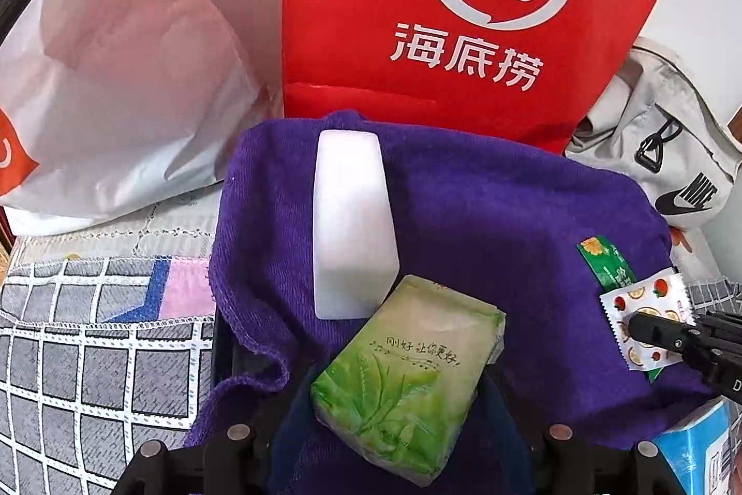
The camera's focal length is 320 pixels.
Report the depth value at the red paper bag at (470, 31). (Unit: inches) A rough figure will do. Around 5 in.
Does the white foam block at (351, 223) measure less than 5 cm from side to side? Yep.
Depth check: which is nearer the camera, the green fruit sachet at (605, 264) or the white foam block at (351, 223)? The white foam block.
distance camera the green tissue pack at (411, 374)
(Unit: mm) Around 107 mm.
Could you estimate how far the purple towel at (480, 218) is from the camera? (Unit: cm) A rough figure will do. Around 21 cm.
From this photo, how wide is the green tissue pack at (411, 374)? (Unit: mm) Around 50 mm.
